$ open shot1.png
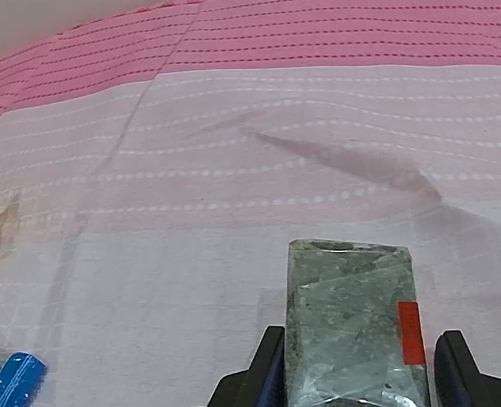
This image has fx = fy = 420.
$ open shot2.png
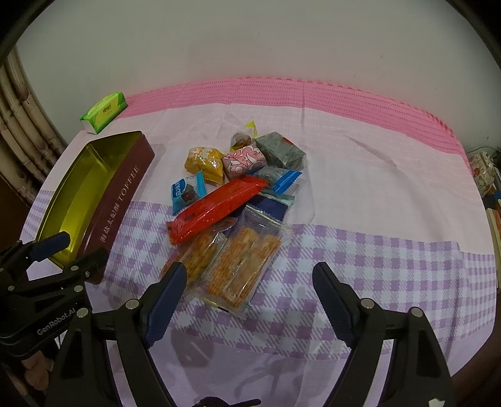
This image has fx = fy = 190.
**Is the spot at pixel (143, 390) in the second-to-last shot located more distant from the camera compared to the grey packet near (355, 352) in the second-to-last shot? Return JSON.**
{"answer": true}

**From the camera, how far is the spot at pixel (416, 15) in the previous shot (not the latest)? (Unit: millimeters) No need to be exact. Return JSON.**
{"answer_mm": 279}

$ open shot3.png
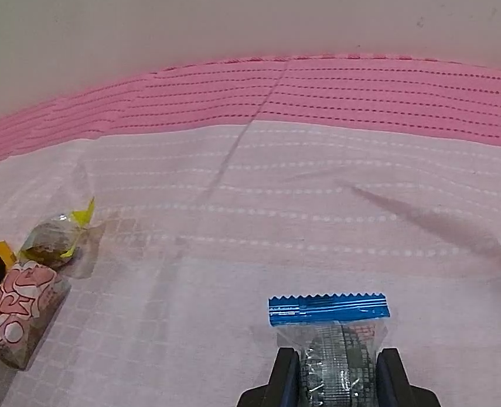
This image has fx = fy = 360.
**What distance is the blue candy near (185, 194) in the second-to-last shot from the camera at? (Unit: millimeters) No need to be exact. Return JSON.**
{"answer_mm": 215}

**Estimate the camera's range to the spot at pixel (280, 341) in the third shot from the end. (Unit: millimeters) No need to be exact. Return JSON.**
{"answer_mm": 108}

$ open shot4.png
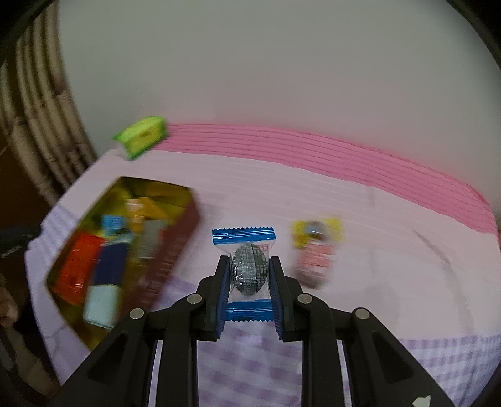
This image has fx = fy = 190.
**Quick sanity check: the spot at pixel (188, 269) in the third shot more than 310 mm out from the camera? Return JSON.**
{"answer": false}

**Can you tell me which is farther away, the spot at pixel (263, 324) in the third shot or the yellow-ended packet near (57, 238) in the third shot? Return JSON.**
{"answer": "yellow-ended packet near (57, 238) in the third shot"}

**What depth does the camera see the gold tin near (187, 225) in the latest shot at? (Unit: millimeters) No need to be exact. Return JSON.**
{"answer_mm": 240}

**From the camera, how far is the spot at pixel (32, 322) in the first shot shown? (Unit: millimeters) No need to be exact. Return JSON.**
{"answer_mm": 153}

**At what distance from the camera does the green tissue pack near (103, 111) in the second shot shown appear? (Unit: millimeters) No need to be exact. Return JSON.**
{"answer_mm": 373}

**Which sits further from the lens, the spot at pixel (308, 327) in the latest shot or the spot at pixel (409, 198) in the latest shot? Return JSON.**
{"answer": "spot at pixel (409, 198) in the latest shot"}

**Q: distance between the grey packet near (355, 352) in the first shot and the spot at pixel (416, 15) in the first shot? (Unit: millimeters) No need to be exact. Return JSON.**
{"answer_mm": 275}

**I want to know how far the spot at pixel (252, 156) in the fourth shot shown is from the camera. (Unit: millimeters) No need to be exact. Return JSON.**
{"answer_mm": 367}

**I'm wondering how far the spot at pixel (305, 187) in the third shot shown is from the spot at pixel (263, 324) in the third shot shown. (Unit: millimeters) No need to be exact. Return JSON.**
{"answer_mm": 86}

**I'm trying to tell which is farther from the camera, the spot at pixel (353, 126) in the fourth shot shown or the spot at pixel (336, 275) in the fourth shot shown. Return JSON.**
{"answer": "spot at pixel (353, 126) in the fourth shot shown"}

